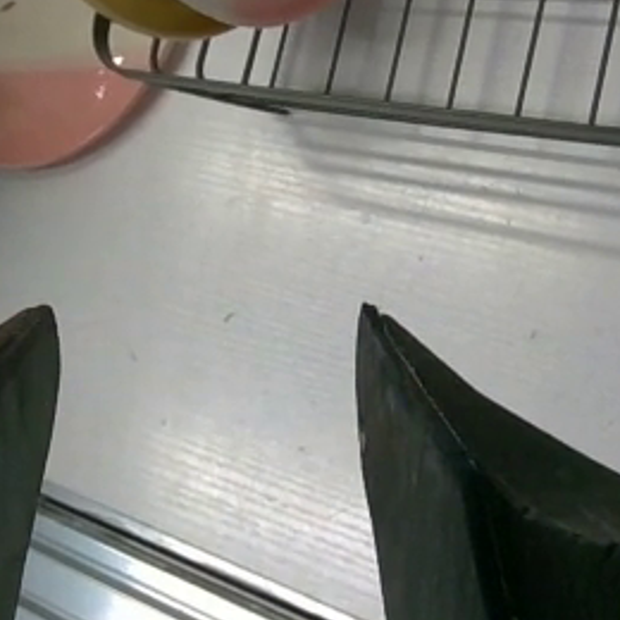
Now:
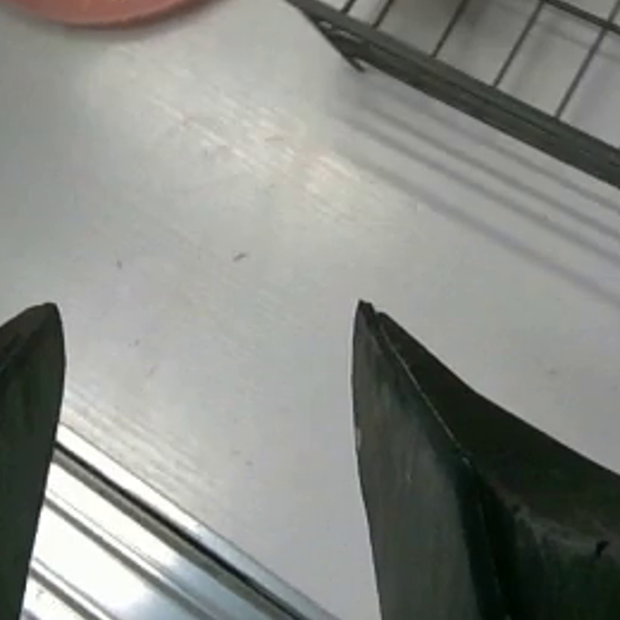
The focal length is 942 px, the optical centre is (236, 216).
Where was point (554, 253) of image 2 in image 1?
[501, 219]
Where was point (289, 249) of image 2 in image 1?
[267, 295]
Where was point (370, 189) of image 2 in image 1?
[322, 217]
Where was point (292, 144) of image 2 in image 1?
[246, 200]
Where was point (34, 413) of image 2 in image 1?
on the gripper
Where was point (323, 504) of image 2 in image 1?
[357, 525]
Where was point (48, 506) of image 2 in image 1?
[128, 593]
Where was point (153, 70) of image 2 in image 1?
[120, 177]
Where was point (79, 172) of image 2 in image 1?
[84, 287]
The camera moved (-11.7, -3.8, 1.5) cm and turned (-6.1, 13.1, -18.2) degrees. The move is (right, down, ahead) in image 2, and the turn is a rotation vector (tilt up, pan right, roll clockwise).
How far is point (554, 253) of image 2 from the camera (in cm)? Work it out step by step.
Same point in image 1: (501, 219)
Lens distortion: small
Corrected for the turn = (501, 219) rotated by (6.1, -13.1, 18.2) degrees = (284, 168)
Parallax in x = 284 - 554 = -270 px
Pixels from centre = 284 - 236 = 48 px
Depth = (focal length × move right - pixels from centre × move ahead) / parallax = (942 × (-11.7) - 48 × 1.5) / (-270) = (-11021.4 - 72) / (-270) = -11093.4 / (-270) = 41.1 cm
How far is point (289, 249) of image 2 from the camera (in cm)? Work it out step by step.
Same point in image 1: (267, 295)
Lens distortion: small
Corrected for the turn = (267, 295) rotated by (6.1, -13.1, 18.2) degrees = (42, 168)
Parallax in x = 42 - 289 = -247 px
Pixels from centre = 42 - 236 = -194 px
Depth = (focal length × move right - pixels from centre × move ahead) / parallax = (942 × (-11.7) - (-194) × 1.5) / (-247) = (-11021.4 - (-291)) / (-247) = -10730.4 / (-247) = 43.4 cm
